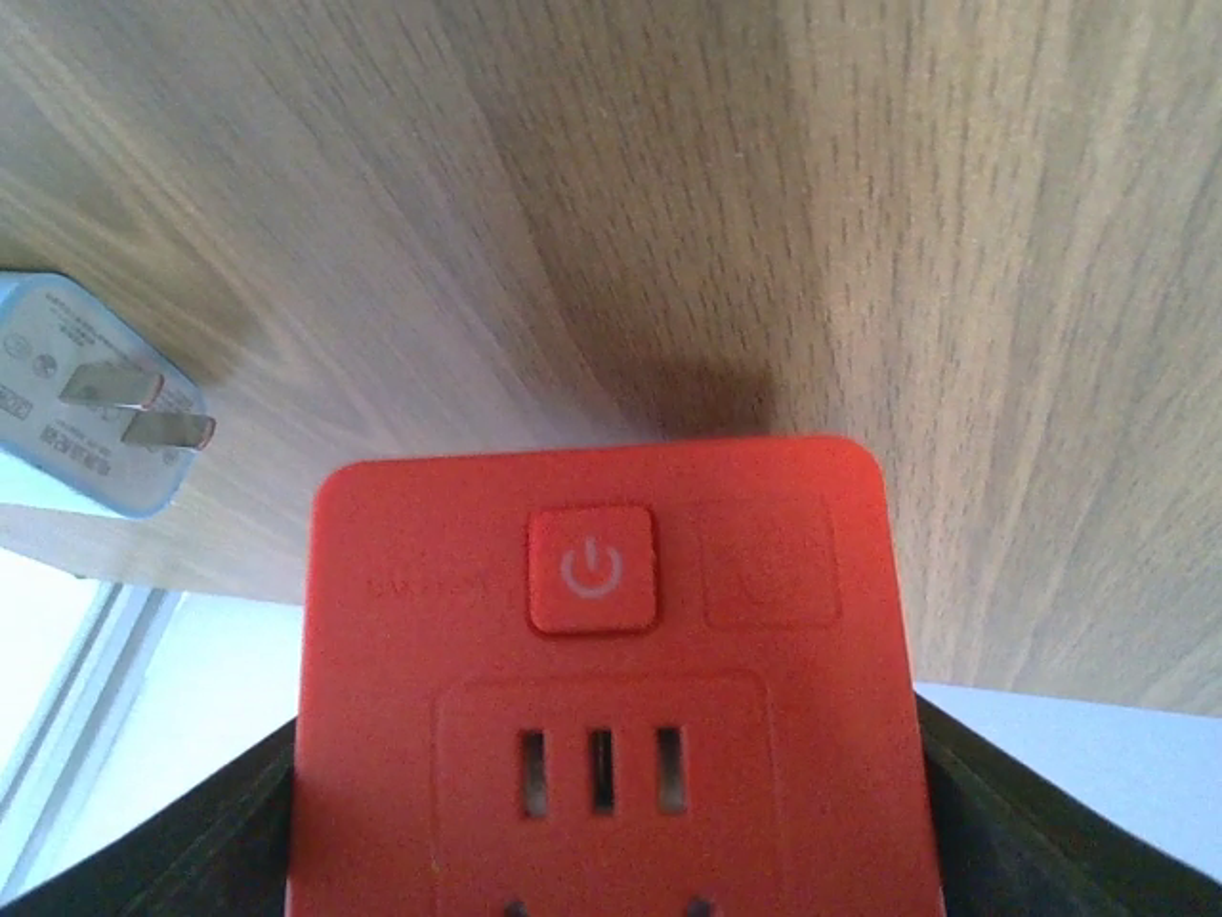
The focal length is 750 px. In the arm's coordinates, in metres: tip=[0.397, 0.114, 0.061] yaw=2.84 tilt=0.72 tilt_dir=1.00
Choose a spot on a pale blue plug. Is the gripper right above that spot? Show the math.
Pale blue plug: pixel (77, 392)
Going straight down, the gripper lands at: (679, 425)
Error right in the picture: about -0.090 m
Error up in the picture: about 0.004 m
Picture right, in the arm's axes = (cos(yaw), sin(yaw)) = (cos(2.84), sin(2.84)) = (-0.955, 0.297)
Picture up, in the arm's axes = (-sin(yaw), cos(yaw)) = (-0.297, -0.955)
Move = error right * picture right + error up * picture up = -0.090 * (-0.955, 0.297) + 0.004 * (-0.297, -0.955) = (0.085, -0.031) m
New position = tip + move = (0.397, 0.114) + (0.085, -0.031) = (0.482, 0.083) m
Length of the move = sqrt(0.085^2 + (-0.031)^2) = 0.090 m
Lined up (within 0.02 m)? 0.090 >= 0.02, so no
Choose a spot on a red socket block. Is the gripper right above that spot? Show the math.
Red socket block: pixel (598, 763)
Going straight down, the gripper lands at: (679, 425)
Error right in the picture: about -0.001 m
Error up in the picture: about 0.022 m (as if seen from straight overhead; perspective puts the point's pixel below the landing spot)
Picture right, in the arm's axes = (cos(yaw), sin(yaw)) = (cos(2.84), sin(2.84)) = (-0.955, 0.297)
Picture up, in the arm's axes = (-sin(yaw), cos(yaw)) = (-0.297, -0.955)
Move = error right * picture right + error up * picture up = -0.001 * (-0.955, 0.297) + 0.022 * (-0.297, -0.955) = (-0.006, -0.021) m
New position = tip + move = (0.397, 0.114) + (-0.006, -0.021) = (0.391, 0.093) m
Length of the move = sqrt((-0.006)^2 + (-0.021)^2) = 0.022 m
Lined up (within 0.02 m)? 0.022 >= 0.02, so no
